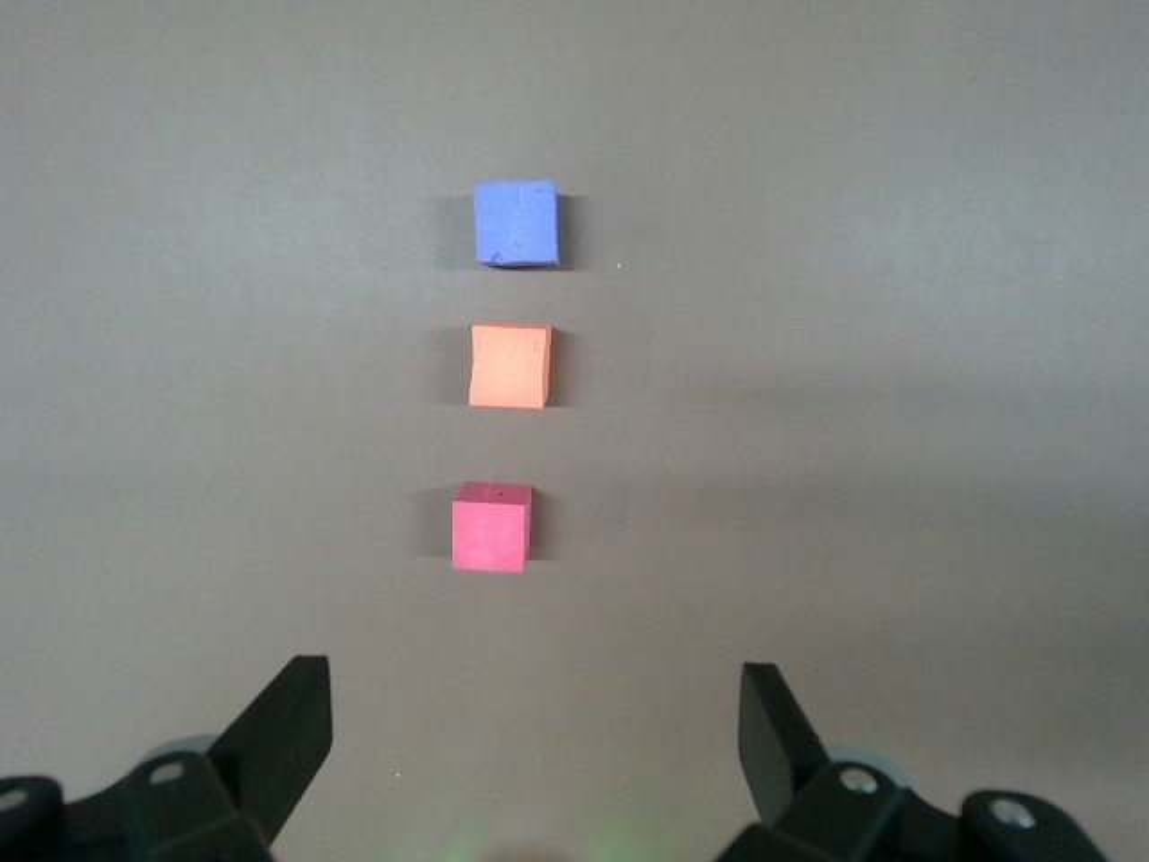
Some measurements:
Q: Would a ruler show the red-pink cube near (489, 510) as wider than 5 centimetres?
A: Yes
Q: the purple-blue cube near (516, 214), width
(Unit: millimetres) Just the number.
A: 61
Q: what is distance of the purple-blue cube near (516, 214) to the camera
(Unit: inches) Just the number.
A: 20.6
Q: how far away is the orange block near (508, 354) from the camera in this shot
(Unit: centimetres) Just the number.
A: 55.1
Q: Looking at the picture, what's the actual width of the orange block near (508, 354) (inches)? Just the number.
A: 2.4
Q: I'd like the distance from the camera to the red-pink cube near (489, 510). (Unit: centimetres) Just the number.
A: 57.2
